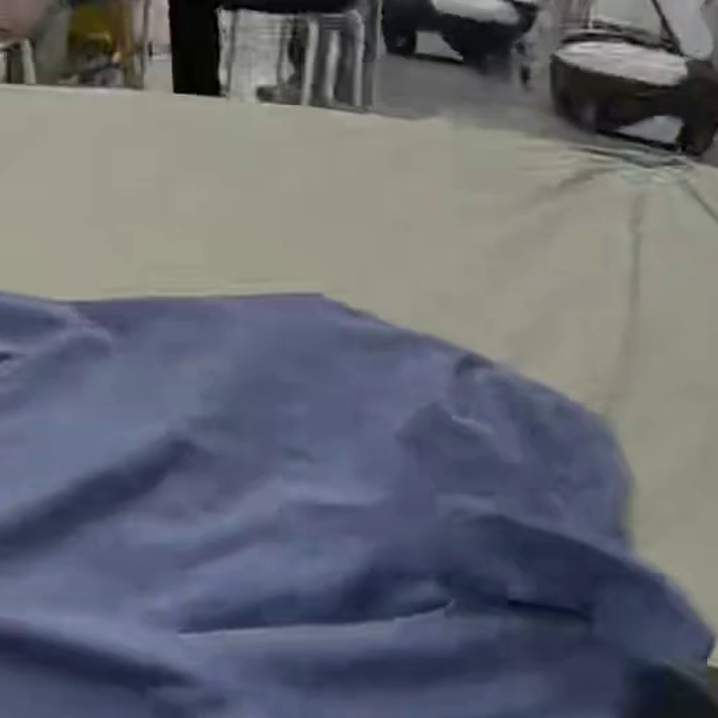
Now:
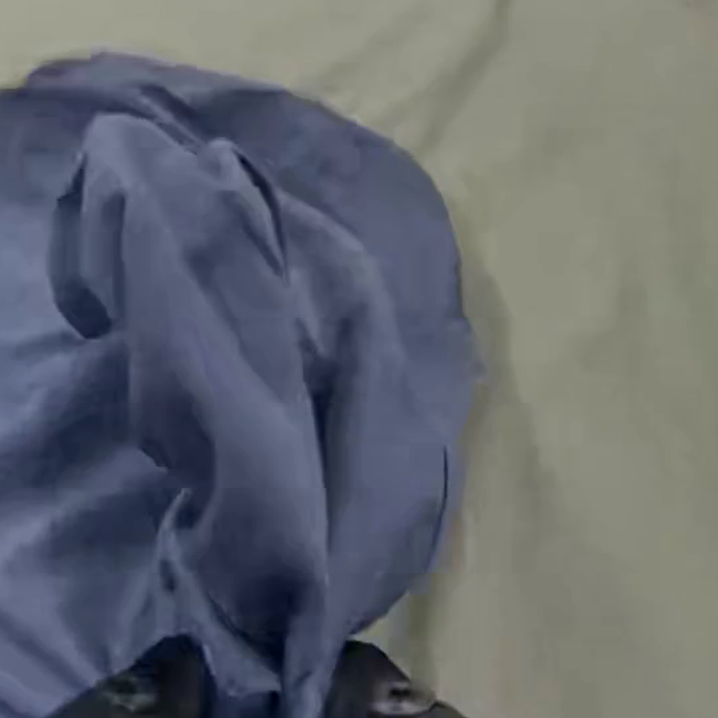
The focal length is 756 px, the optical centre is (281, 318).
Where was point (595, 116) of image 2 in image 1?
out of view
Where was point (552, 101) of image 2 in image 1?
[698, 416]
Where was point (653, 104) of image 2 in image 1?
out of view
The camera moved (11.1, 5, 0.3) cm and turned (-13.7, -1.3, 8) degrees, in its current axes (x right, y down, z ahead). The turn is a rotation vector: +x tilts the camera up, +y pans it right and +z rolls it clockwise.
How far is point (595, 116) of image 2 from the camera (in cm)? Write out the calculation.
In image 1: out of view, so can't triangulate
Depth ~ 40.3 cm
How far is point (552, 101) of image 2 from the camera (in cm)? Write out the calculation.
In image 1: (698, 416)
Lens distortion: too large to triangulate
Depth ~ 41.5 cm
